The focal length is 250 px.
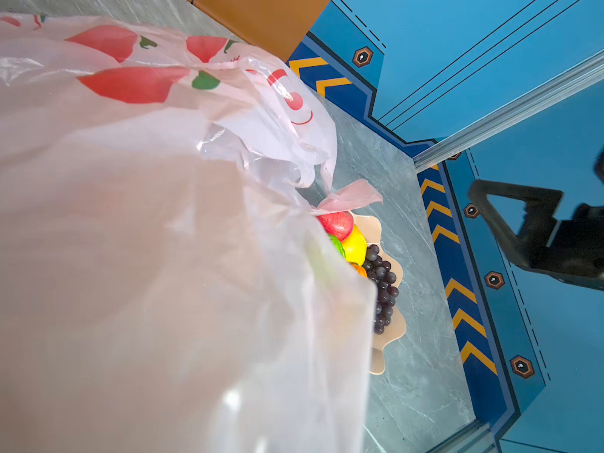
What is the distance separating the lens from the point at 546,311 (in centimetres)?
61.7

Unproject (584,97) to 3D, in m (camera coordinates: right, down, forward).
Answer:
(0.696, -0.297, 0.626)

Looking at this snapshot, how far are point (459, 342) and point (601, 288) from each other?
0.67m

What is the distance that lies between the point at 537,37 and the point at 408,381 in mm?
741

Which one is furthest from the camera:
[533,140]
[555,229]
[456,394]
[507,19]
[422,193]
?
[422,193]

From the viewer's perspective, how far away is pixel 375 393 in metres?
0.44

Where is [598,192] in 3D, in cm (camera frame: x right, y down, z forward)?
(67.6, -7.3, 58.3)

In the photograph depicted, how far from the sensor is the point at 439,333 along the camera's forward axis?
64.1 centimetres

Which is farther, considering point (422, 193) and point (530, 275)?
point (422, 193)

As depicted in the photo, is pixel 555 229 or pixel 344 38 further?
pixel 344 38

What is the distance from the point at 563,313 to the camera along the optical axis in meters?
0.59

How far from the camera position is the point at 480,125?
0.77 meters

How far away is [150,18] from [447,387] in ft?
2.87

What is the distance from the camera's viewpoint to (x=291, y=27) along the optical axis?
20.03 inches

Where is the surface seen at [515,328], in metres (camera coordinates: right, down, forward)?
(0.541, 0.241, 0.652)

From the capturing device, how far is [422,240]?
2.414 ft

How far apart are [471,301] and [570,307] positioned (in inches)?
7.73

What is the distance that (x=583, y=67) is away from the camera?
60.7 cm

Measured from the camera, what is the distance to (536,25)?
0.53 meters

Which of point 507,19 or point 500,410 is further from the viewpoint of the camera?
point 500,410

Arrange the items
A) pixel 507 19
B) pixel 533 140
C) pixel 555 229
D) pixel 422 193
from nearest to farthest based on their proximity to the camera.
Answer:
1. pixel 555 229
2. pixel 507 19
3. pixel 533 140
4. pixel 422 193

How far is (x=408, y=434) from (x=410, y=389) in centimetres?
6.8

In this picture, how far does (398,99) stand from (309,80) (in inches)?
9.87
